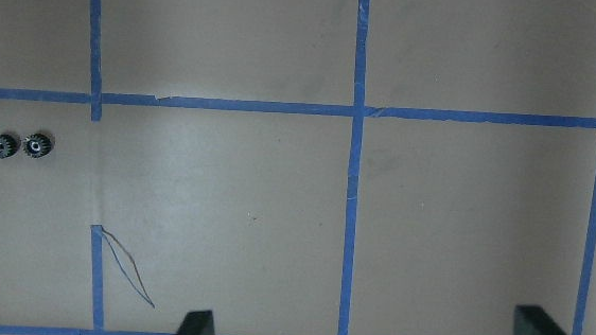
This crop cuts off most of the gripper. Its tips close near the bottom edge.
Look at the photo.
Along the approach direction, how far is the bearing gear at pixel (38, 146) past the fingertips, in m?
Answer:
Estimated 0.305 m.
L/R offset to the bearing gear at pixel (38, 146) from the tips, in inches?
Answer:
About 11.1 in left, I think.
